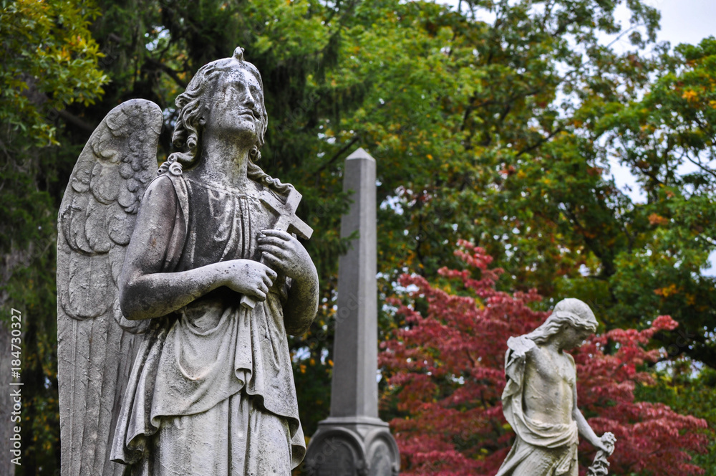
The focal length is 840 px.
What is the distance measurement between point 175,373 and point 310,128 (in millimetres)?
10848

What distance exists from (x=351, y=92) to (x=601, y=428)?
20.9ft

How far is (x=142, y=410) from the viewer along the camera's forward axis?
297cm

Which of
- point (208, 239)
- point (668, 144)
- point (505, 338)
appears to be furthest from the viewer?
point (668, 144)

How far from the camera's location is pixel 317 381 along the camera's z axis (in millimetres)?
16594

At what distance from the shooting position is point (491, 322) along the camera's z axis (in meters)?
12.3

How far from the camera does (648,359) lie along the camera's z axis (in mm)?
13414

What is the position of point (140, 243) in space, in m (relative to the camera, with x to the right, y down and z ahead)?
(-0.81, 0.02, 3.14)

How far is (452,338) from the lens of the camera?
12656mm

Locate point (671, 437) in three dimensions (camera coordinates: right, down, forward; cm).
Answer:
(424, 269, 1139)

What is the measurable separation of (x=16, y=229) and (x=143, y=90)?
10.4 ft

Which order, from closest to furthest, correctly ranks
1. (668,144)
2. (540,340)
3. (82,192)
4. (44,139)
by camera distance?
(82,192), (540,340), (44,139), (668,144)

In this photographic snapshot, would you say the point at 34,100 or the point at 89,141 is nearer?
the point at 89,141

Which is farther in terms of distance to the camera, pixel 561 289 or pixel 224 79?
pixel 561 289

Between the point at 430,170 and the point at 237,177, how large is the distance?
1417 centimetres

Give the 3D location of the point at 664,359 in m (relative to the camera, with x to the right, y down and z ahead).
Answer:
(5.33, 2.11, 14.67)

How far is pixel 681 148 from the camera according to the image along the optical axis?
16109mm

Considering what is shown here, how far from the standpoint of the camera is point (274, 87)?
12.8 metres

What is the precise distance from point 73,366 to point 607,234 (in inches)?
607

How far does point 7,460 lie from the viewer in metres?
9.90

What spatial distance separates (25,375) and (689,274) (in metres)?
11.4

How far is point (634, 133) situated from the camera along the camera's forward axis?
16.5m

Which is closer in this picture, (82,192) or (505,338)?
(82,192)
